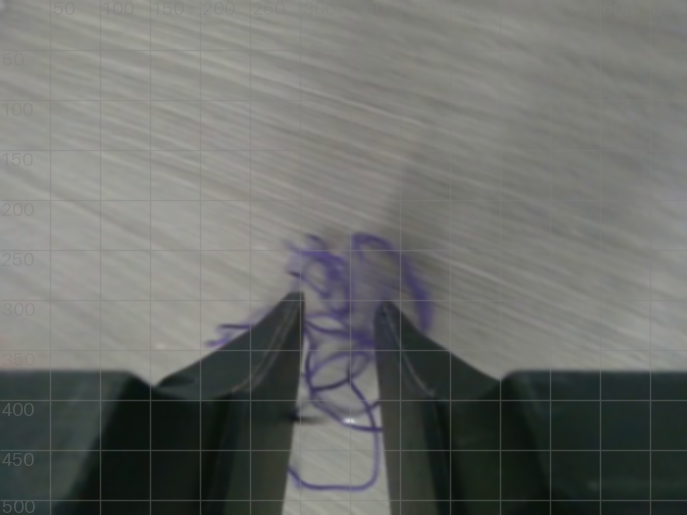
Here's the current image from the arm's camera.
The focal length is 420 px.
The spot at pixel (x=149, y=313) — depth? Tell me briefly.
It's about 0.235 meters away.
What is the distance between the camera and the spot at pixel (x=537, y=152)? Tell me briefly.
0.171 meters or so.
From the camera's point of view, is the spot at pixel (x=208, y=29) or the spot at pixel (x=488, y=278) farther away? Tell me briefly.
I think the spot at pixel (x=208, y=29).
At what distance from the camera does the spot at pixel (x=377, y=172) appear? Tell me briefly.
0.192 meters or so.
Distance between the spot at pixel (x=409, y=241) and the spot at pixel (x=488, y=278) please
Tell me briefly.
Around 0.038 meters, point to point.
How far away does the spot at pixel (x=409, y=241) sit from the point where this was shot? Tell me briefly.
Looks like 0.189 meters.
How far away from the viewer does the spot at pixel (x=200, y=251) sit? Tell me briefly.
The camera is 0.223 meters from the spot at pixel (x=200, y=251).
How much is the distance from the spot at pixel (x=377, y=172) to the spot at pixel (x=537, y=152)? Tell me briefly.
I get 0.067 meters.
